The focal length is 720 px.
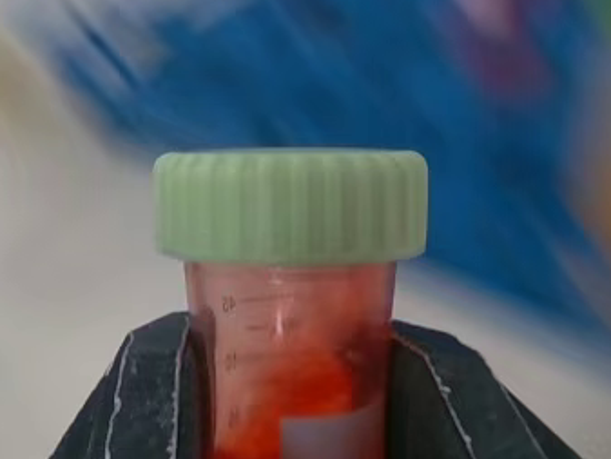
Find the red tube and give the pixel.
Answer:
(287, 371)

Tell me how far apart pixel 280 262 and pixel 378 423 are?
26mm

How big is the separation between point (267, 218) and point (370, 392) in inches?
1.02

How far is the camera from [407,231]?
8.3 centimetres

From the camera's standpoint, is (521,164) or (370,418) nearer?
(370,418)

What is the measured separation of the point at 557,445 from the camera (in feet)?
0.224

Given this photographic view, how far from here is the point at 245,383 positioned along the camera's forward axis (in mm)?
80

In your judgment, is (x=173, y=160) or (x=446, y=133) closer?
(x=173, y=160)

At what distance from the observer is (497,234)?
0.636ft

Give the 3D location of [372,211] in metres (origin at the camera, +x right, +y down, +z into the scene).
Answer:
(0.007, -0.002, 0.079)

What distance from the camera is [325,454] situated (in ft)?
0.272

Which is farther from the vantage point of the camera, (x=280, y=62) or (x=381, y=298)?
(x=280, y=62)

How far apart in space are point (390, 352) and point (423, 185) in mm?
21

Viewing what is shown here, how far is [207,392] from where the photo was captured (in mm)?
84

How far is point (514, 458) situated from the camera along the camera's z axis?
66 millimetres

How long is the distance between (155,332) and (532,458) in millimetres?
45

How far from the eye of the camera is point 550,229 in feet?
0.618

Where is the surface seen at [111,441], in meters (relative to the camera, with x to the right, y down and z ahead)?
(-0.018, 0.020, 0.065)
